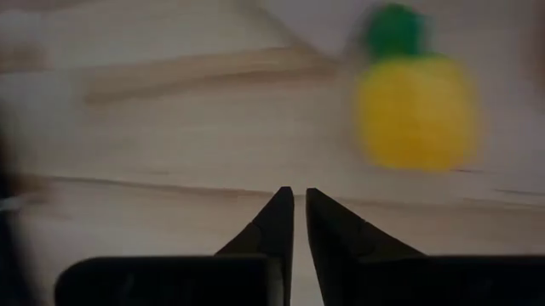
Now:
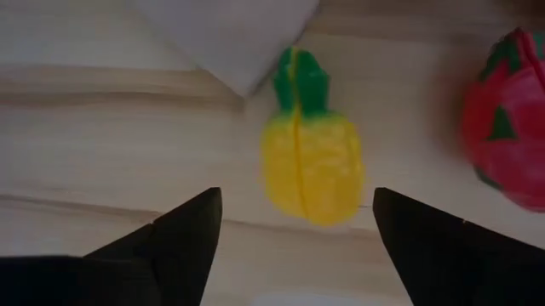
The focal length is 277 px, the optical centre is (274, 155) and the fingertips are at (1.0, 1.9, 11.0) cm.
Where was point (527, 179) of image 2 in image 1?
out of view
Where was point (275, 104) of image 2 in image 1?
[369, 57]
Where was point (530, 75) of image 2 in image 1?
out of view
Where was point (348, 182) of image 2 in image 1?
[465, 127]
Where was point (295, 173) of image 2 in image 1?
[406, 120]
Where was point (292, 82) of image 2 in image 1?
[389, 28]
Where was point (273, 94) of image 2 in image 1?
[366, 50]
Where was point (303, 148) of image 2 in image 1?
[412, 90]
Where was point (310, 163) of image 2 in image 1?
[423, 107]
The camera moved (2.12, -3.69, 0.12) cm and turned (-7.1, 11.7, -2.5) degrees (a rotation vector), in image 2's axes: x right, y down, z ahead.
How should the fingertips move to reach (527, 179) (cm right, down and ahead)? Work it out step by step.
Match in image 1: out of view, so can't triangulate
Depth by eye ≈ 10.5 cm
Right of the camera = (x - centre x) · depth / focal length = (527 - 274) · 10.5 / 277 = 9.6 cm
Down from the camera = (y - centre y) · depth / focal length = (179 - 155) · 10.5 / 277 = 0.9 cm
Offset = (right, down, depth) - fingertips = (9.6, 0.9, 10.5) - (1.0, 1.9, 11.0) = (8.6, -1.0, -0.5) cm
If I closed now, would that point be between the fingertips? no
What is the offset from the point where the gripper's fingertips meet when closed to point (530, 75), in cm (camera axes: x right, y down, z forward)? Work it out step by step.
Match in image 1: out of view, so can't triangulate
Depth by eye ≈ 9.8 cm
Right of the camera = (x - centre x) · depth / focal length = (530 - 274) · 9.8 / 277 = 9.1 cm
Down from the camera = (y - centre y) · depth / focal length = (75 - 155) · 9.8 / 277 = -2.8 cm
Offset = (right, down, depth) - fingertips = (9.1, -2.8, 9.8) - (1.0, 1.9, 11.0) = (8.1, -4.7, -1.2) cm
If I closed now, would that point be between the fingertips? no
